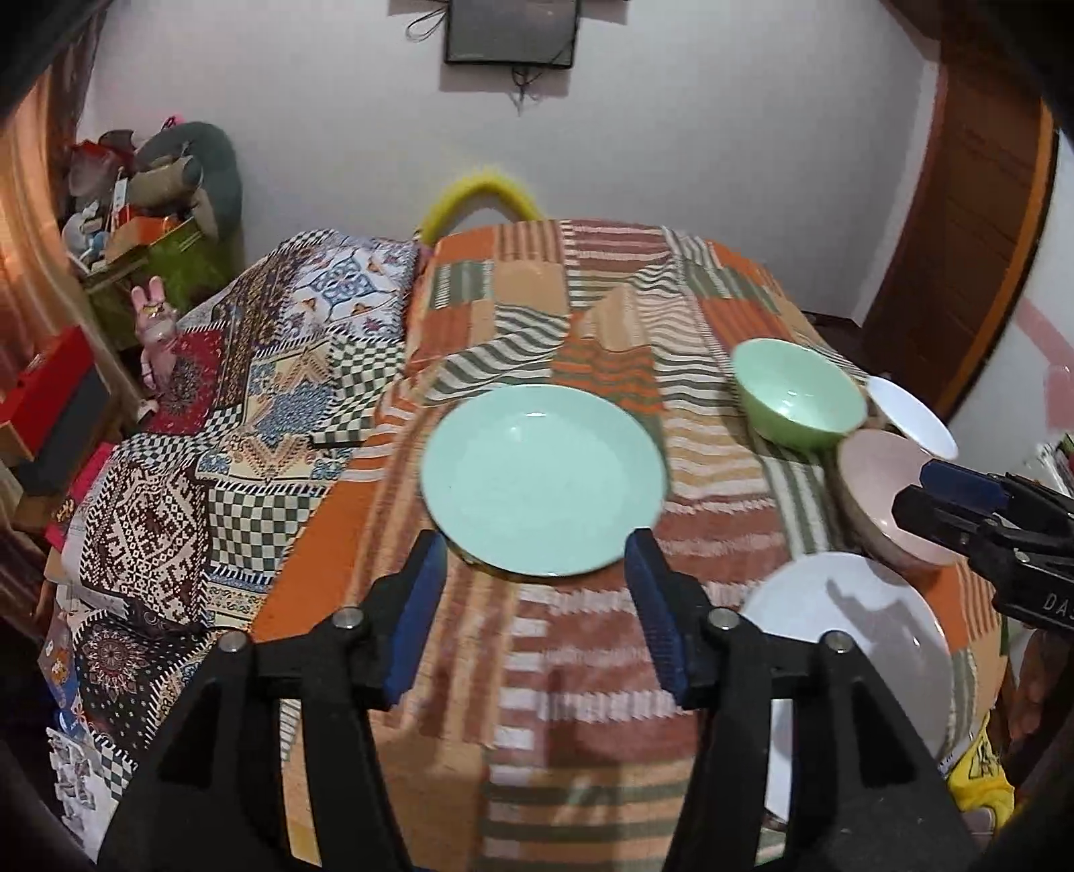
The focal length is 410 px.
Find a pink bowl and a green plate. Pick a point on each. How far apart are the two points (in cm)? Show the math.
Pink bowl: at (886, 500), depth ≈ 27.7 cm
Green plate: at (543, 479), depth ≈ 31.7 cm
Offset across the image ≈ 31.8 cm
Depth offset = 31.7 - 27.7 = 4.0 cm
Total distance = sqrt(offset across the image^2 + depth offset^2) = sqrt(31.8^2 + 4.0^2) = 32.1 cm
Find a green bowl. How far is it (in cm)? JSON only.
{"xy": [798, 392], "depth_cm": 36.9}
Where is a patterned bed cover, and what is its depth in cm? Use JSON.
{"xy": [201, 429], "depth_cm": 48.3}
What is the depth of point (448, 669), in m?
0.212
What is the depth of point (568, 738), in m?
0.183
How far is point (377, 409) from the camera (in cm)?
43.3
